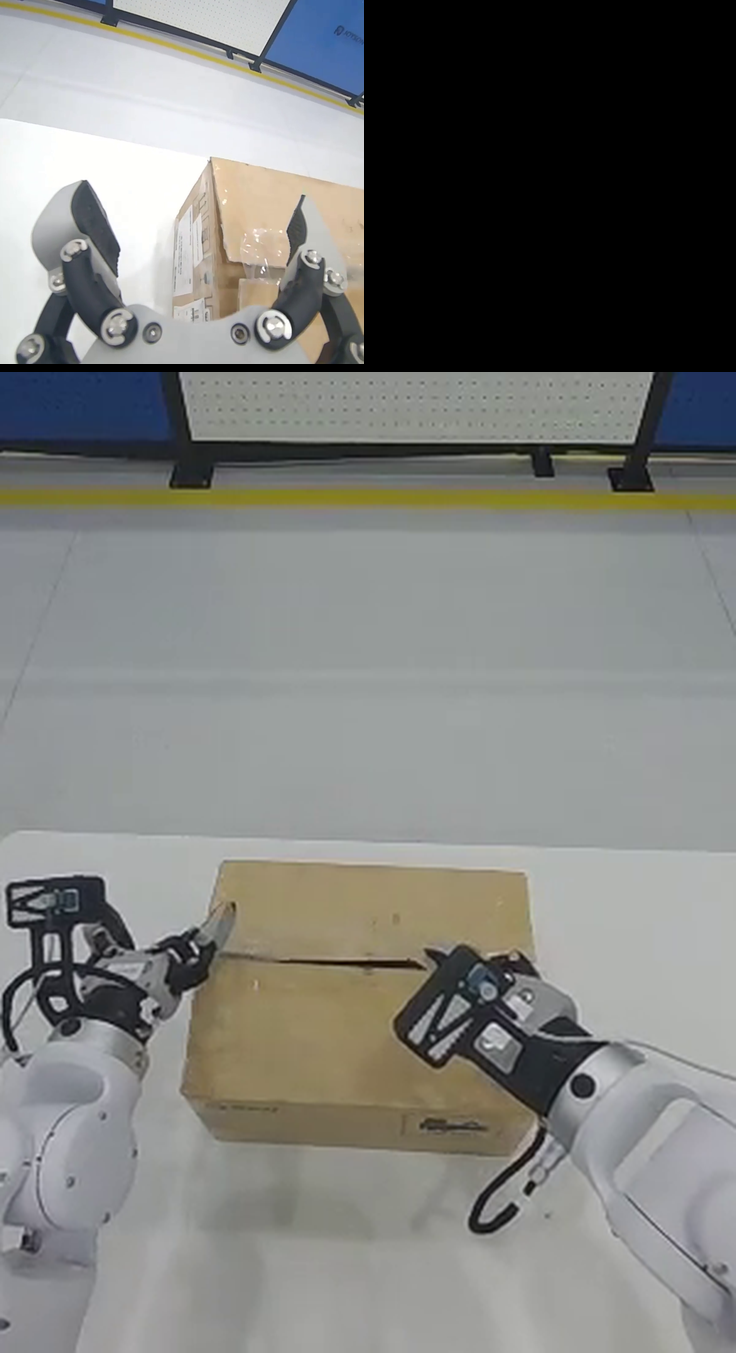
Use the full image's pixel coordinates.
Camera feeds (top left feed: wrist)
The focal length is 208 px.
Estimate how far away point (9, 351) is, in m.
0.210
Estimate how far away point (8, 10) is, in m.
1.446
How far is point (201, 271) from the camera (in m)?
0.193
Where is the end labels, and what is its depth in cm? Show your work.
Location: (189, 245)
Endpoints: (183, 294), (184, 213)
Apparent size = sqrt((184 - 183)**2 + (294 - 213)**2) = 81 px
Actual size ~ 10.0 cm
Depth = focal length * actual size / apparent size = 208 * 10.0 / 81 = 25.7 cm
